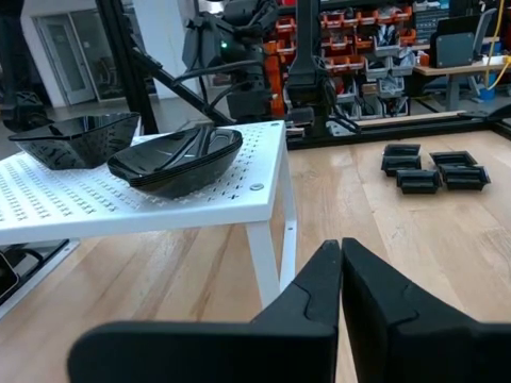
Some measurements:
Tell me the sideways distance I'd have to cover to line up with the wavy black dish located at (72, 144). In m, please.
Left 0.216 m.
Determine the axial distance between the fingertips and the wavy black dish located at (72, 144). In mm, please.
206 mm.
